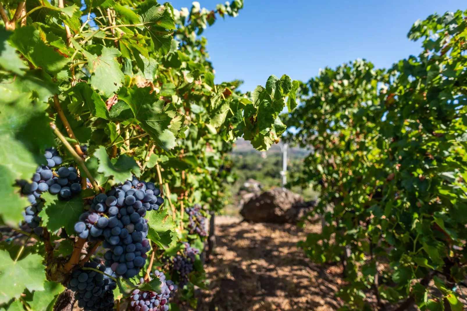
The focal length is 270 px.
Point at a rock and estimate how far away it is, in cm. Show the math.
Location: (276, 207)
Edges: (240, 211), (315, 204)
Span in pixels = sqrt((315 - 240)**2 + (211 - 204)**2) = 75 px
True span ~ 127.1 cm
Distance from the camera = focal length * true span / span in pixels = 270 * 127.1 / 75 = 457.6 cm
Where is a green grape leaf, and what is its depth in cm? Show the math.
Location: (153, 115)
Edges: (129, 89), (175, 144)
Span in pixels = sqrt((175 - 129)**2 + (144 - 89)**2) = 72 px
True span ~ 12.2 cm
Distance from the camera = focal length * true span / span in pixels = 270 * 12.2 / 72 = 45.8 cm
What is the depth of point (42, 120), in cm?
33.4
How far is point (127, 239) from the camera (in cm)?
42.0
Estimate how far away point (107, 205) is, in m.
0.411
